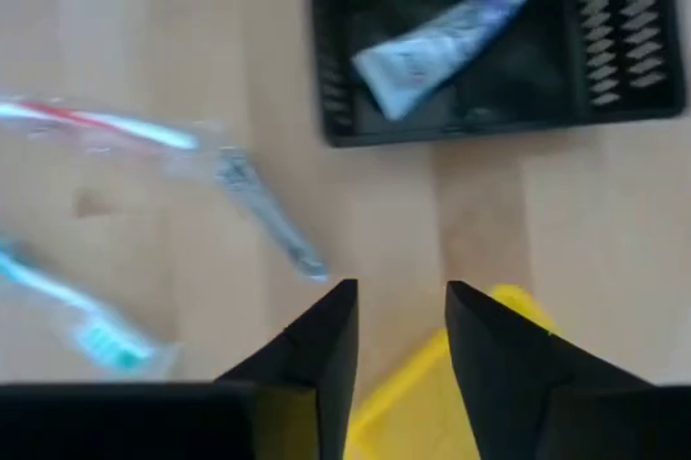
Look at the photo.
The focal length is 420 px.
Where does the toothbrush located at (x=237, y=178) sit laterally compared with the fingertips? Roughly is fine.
8 centimetres to the left to line up with the toothbrush located at (x=237, y=178).
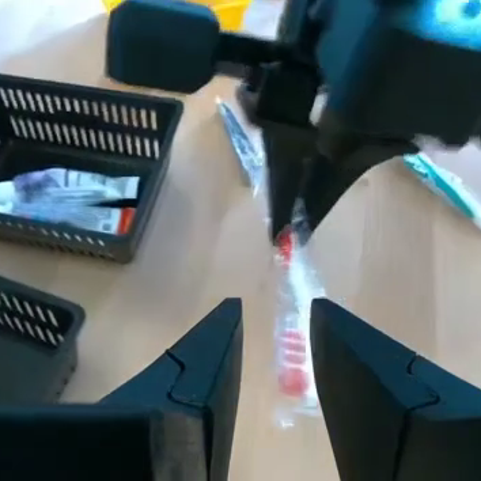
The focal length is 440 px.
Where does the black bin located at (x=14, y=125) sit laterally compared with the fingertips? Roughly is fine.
17 centimetres to the left to line up with the black bin located at (x=14, y=125).
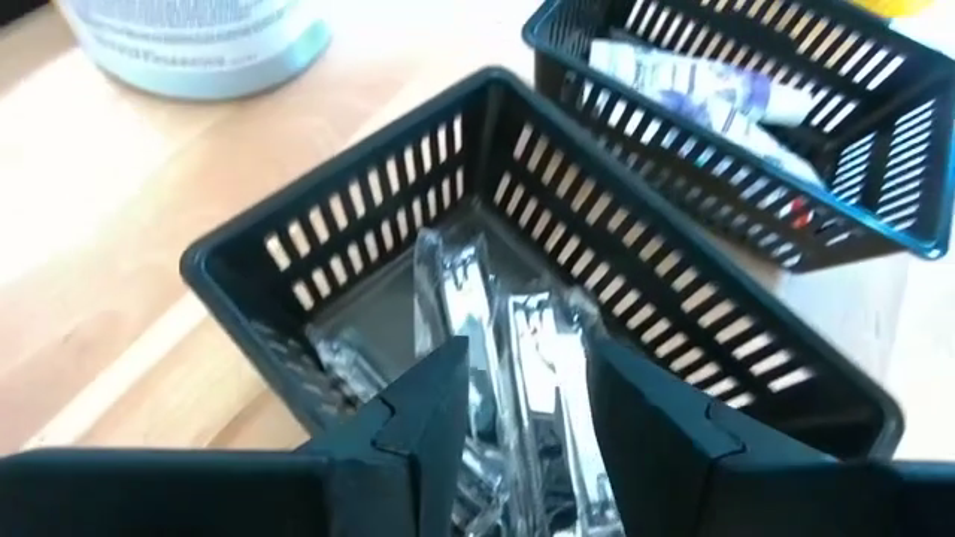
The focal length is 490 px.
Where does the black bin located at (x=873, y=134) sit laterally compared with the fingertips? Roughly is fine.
16 centimetres to the right to line up with the black bin located at (x=873, y=134).
